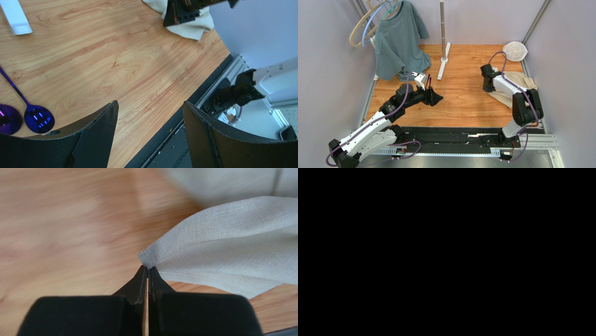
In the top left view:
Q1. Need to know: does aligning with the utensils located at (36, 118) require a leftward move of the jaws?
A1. Yes

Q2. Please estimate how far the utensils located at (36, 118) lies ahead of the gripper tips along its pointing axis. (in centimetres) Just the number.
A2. 4.3

